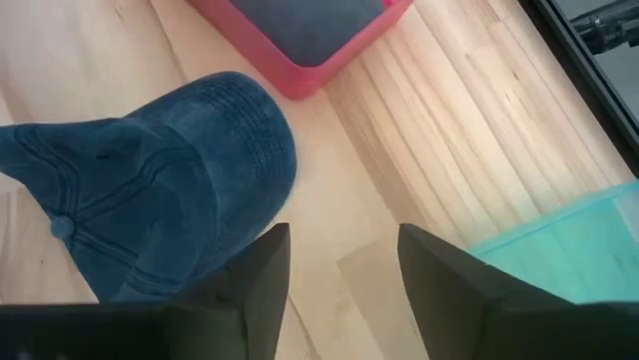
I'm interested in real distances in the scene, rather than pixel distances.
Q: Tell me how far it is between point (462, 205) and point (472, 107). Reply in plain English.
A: They're about 10.8 cm apart.
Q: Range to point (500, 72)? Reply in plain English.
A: I'd estimate 35.7 cm.
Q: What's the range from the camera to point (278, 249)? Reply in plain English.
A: I'd estimate 8.2 cm.
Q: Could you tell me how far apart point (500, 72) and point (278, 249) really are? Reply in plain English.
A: My estimate is 37.5 cm.
